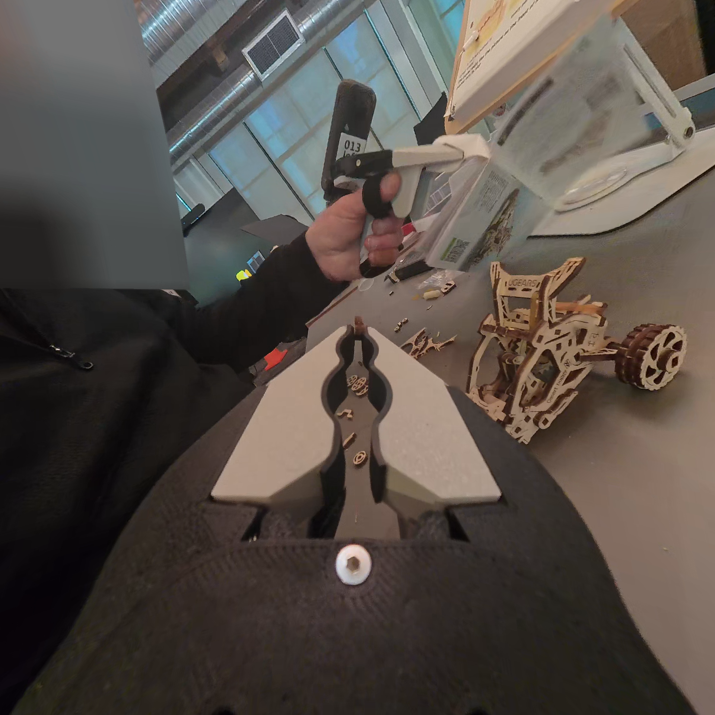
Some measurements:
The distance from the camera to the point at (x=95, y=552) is 0.2 m.
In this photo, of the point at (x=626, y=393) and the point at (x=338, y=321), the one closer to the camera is the point at (x=626, y=393).
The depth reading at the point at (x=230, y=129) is 4.4 m.
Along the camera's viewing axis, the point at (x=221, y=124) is 3.9 m out.
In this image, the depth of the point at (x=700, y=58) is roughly 2.1 m.
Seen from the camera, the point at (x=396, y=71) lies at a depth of 4.4 m.
